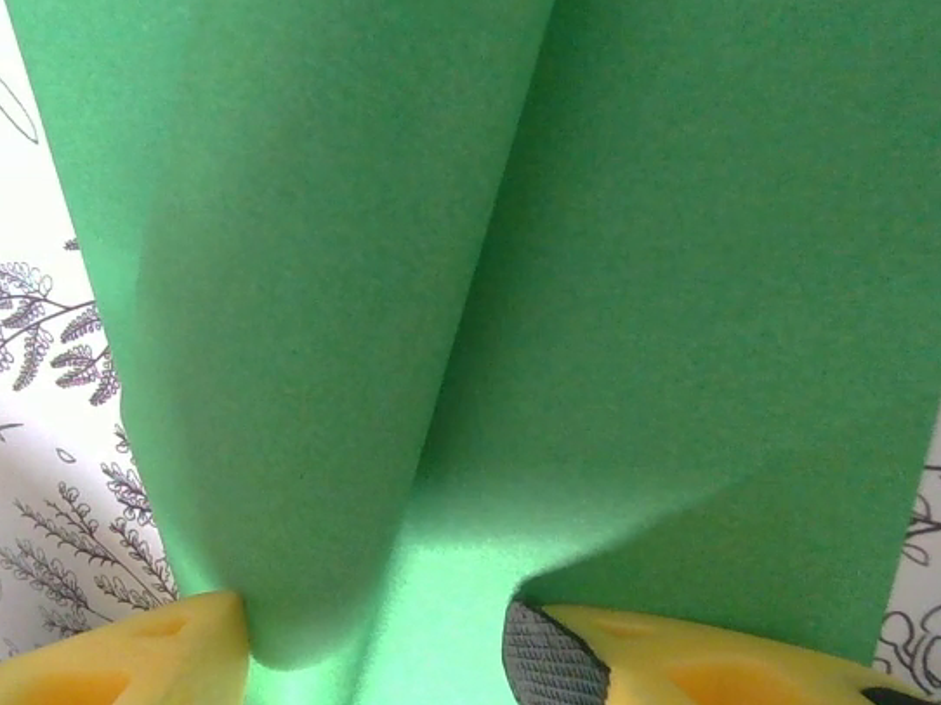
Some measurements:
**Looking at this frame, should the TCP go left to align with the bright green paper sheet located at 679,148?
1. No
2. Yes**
1

